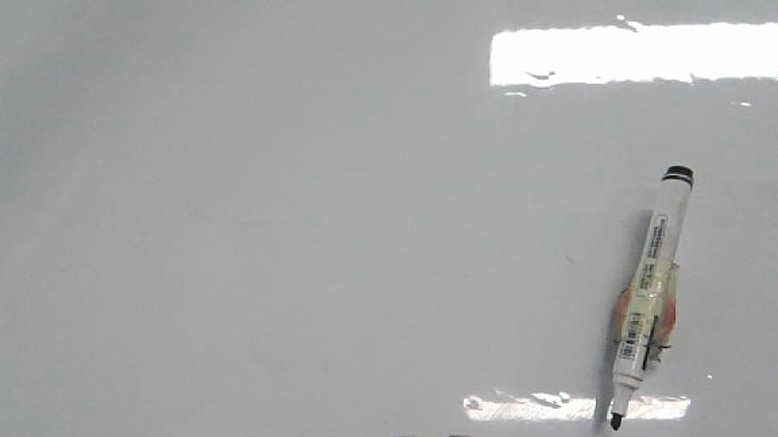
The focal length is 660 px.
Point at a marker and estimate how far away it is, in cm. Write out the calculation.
Location: (645, 313)
Edge pixels: (622, 294), (674, 301)
Size in the image = √((674 - 622)² + (301 - 294)²) = 52 px
True size ≈ 2.6 cm
Depth = focal length × true size / size in the image = 660 × 2.6 / 52 = 33.0 cm
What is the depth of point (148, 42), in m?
0.39
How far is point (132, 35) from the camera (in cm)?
39.4
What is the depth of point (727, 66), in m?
0.39
